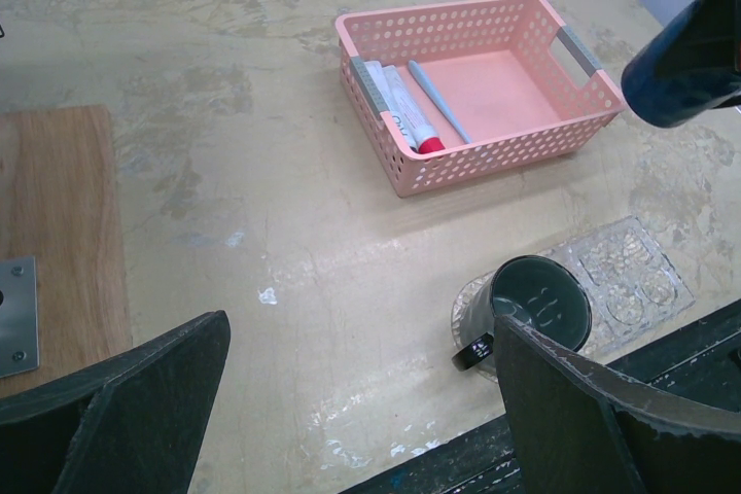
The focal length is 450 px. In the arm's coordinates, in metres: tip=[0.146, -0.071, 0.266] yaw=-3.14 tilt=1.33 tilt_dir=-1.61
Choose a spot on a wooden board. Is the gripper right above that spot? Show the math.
Wooden board: pixel (53, 156)
Going straight down, the gripper lands at: (321, 422)
Error right in the picture ≈ -0.279 m
Error up in the picture ≈ 0.232 m
Picture right, in the arm's axes = (cos(yaw), sin(yaw)) = (cos(-3.14), sin(-3.14)) = (-1.000, -0.002)
Picture up, in the arm's axes = (-sin(yaw), cos(yaw)) = (0.002, -1.000)
Move = error right × picture right + error up × picture up = -0.279 × (-1.000, -0.002) + 0.232 × (0.002, -1.000) = (0.279, -0.231) m
Goal = tip + move = (0.146, -0.071) + (0.279, -0.231) = (0.425, -0.302) m
Length of the move = √(0.279² + (-0.231)²) = 0.362 m
Lined up (within 0.02 m)? 0.362 ≥ 0.02, so no
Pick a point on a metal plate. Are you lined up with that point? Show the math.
Metal plate: pixel (16, 323)
Going straight down, the gripper lands at: (321, 422)
Error right in the picture ≈ -0.250 m
Error up in the picture ≈ 0.065 m
Picture right, in the arm's axes = (cos(yaw), sin(yaw)) = (cos(-3.14), sin(-3.14)) = (-1.000, -0.002)
Picture up, in the arm's axes = (-sin(yaw), cos(yaw)) = (0.002, -1.000)
Move = error right × picture right + error up × picture up = -0.250 × (-1.000, -0.002) + 0.065 × (0.002, -1.000) = (0.250, -0.065) m
Goal = tip + move = (0.146, -0.071) + (0.250, -0.065) = (0.396, -0.136) m
Length of the move = √(0.250² + (-0.065)²) = 0.258 m
Lined up (within 0.02 m)? 0.258 ≥ 0.02, so no
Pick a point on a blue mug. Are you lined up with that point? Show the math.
Blue mug: pixel (668, 98)
Going straight down, the gripper lands at: (321, 422)
Error right in the picture ≈ 0.294 m
Error up in the picture ≈ 0.270 m
Picture right, in the arm's axes = (cos(yaw), sin(yaw)) = (cos(-3.14), sin(-3.14)) = (-1.000, -0.002)
Picture up, in the arm's axes = (-sin(yaw), cos(yaw)) = (0.002, -1.000)
Move = error right × picture right + error up × picture up = 0.294 × (-1.000, -0.002) + 0.270 × (0.002, -1.000) = (-0.293, -0.271) m
Goal = tip + move = (0.146, -0.071) + (-0.293, -0.271) = (-0.147, -0.342) m
Length of the move = √((-0.293)² + (-0.271)²) = 0.399 m
Lined up (within 0.02 m)? 0.399 ≥ 0.02, so no
